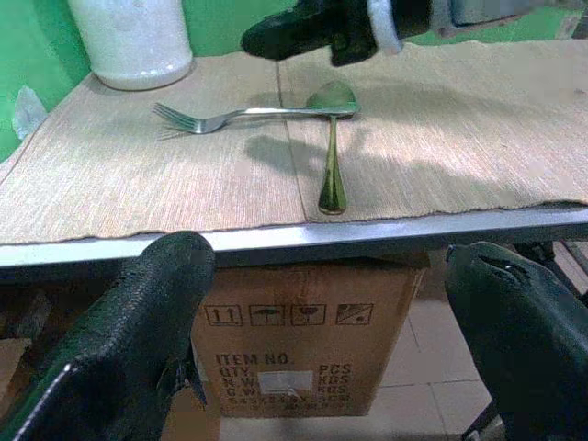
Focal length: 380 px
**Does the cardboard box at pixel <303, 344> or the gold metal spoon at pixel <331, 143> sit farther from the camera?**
the cardboard box

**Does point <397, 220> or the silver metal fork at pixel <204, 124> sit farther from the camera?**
the silver metal fork at pixel <204, 124>

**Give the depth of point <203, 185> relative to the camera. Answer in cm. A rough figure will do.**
~29 cm

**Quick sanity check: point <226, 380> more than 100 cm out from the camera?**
no

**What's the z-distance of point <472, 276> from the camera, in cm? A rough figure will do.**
~9 cm

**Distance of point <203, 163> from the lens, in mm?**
~304 mm

